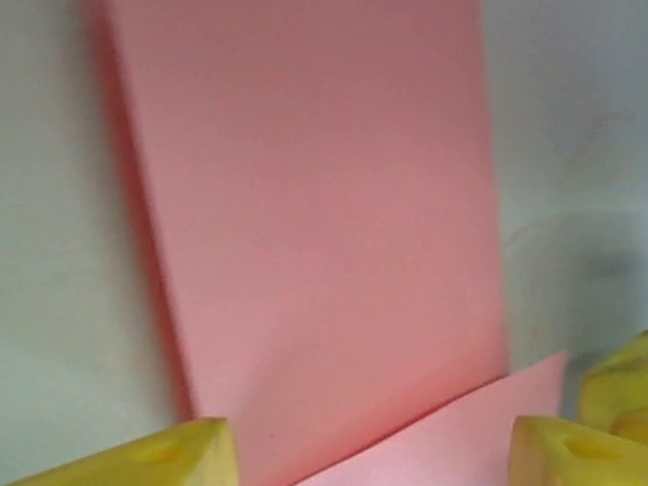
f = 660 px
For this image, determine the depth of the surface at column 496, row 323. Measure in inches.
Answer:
Maybe 7.7 inches.
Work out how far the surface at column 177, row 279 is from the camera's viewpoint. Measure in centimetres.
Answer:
That's 12.8 centimetres.
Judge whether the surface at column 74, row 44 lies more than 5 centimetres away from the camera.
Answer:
yes
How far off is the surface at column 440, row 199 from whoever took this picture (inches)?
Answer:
It's about 6.8 inches away.
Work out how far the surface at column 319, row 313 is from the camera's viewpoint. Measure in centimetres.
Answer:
Depth: 15.1 centimetres.
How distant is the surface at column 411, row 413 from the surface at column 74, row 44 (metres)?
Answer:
Straight line: 0.119 metres.
